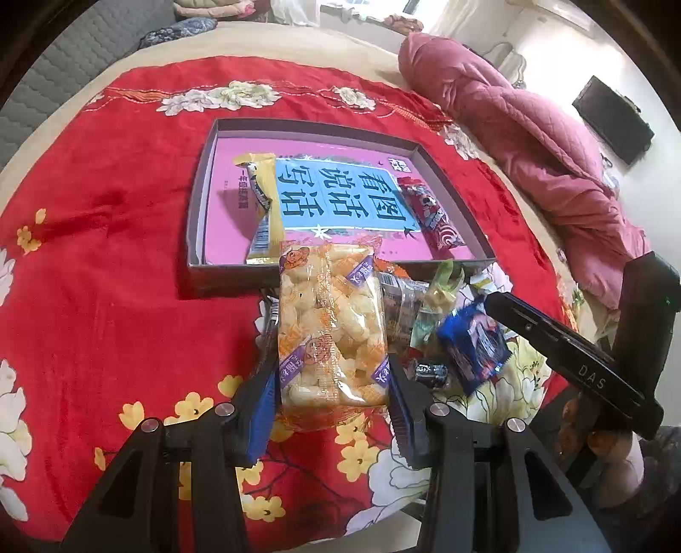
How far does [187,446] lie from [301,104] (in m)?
0.466

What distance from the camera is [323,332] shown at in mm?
106

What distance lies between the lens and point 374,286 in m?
0.118

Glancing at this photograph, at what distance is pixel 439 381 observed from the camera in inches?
7.11

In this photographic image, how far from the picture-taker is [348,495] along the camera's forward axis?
0.133 m

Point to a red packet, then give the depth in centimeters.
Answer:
(430, 217), 27.6 centimeters

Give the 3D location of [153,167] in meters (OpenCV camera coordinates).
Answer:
(-0.198, -0.135, 0.212)

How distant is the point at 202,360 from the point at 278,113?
36.5cm

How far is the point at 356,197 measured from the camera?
0.279 m

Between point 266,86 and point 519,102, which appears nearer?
point 266,86

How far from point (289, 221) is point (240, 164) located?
7.0 cm

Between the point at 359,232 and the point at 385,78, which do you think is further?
the point at 385,78

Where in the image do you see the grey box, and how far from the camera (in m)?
(200, 204), 0.198 m

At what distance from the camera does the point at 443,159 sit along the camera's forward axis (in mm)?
412

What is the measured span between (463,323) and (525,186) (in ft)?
2.058

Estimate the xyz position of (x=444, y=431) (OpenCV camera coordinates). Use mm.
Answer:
(33, 42, 65)

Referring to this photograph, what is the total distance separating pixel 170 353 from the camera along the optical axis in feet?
0.475

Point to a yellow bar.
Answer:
(264,209)

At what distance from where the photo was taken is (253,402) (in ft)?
0.267

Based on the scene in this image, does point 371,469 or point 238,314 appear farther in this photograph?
point 238,314

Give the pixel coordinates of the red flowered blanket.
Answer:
[107,277]
